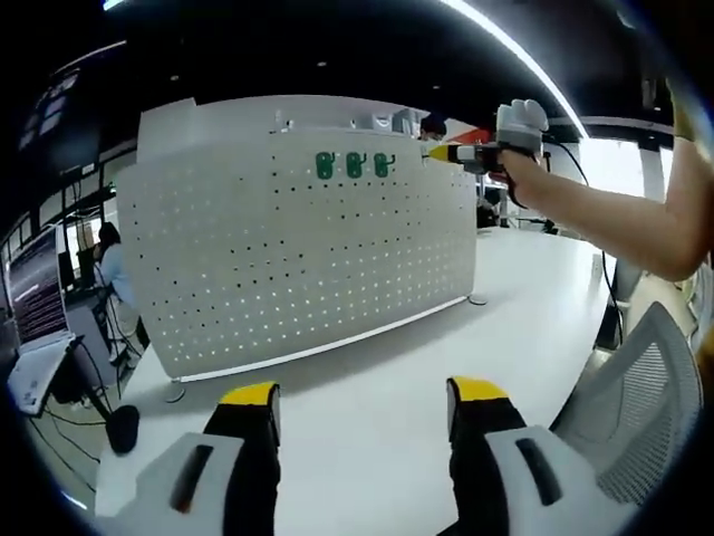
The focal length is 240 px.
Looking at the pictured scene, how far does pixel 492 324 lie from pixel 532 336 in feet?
0.313

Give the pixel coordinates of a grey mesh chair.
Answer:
[642, 391]

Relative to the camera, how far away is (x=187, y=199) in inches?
10.15

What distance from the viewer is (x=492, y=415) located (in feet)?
0.221

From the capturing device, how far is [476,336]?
0.404 m

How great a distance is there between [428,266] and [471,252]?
0.149 metres

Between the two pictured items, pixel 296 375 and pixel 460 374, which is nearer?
pixel 460 374

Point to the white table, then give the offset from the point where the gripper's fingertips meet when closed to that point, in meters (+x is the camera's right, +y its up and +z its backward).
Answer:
(368,391), offset (0.014, -0.118, -0.183)

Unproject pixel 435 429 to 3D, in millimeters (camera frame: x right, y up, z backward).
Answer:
(90, -187, -228)

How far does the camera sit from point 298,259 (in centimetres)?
35.6

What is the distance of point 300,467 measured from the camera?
0.617 ft

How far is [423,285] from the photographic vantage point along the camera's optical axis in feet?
1.594

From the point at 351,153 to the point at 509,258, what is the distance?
2.851ft

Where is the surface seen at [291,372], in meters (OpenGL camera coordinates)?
(-0.114, -0.164, -0.355)

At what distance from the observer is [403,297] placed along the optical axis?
1.535 feet

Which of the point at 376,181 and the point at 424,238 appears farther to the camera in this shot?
the point at 424,238

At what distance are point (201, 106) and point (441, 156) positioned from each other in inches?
124.08

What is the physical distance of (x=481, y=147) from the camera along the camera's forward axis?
10.19 inches
